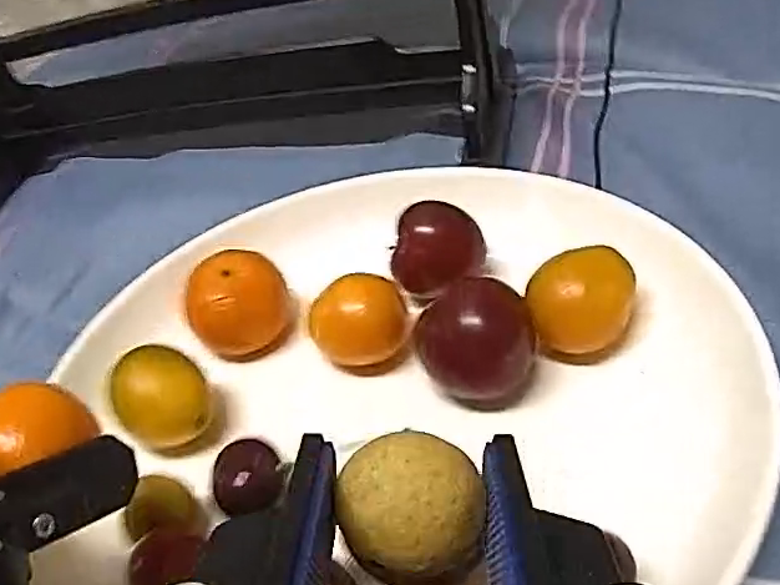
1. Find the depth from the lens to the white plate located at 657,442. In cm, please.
The white plate located at 657,442 sits about 23.5 cm away.
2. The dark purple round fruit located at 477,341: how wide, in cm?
4.0 cm
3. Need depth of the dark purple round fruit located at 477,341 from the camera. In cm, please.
Approximately 24.6 cm.
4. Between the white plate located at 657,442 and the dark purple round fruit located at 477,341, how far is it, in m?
roughly 0.068 m
